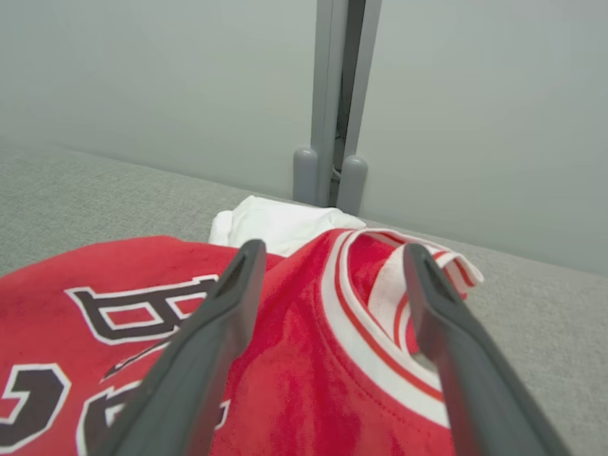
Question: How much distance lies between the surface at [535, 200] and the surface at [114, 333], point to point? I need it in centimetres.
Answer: about 53.2 centimetres

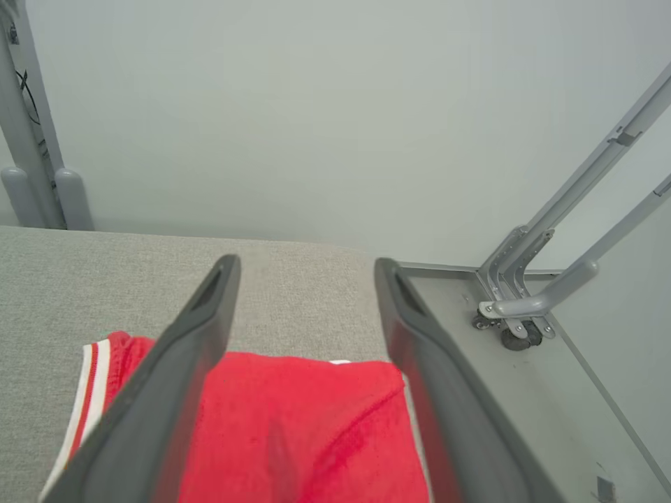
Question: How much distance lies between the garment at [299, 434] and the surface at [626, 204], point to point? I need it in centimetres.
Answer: about 88.2 centimetres

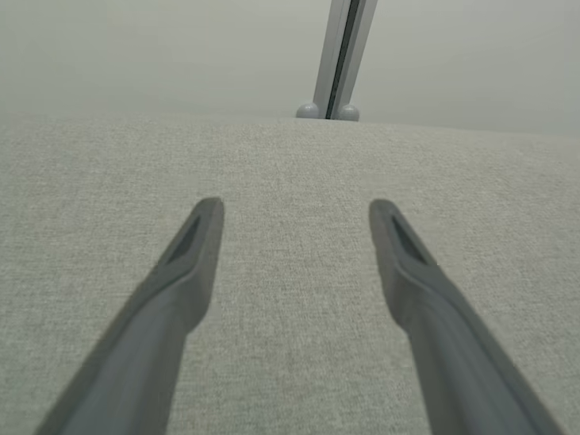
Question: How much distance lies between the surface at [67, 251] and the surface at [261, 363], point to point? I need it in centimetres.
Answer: about 11.9 centimetres

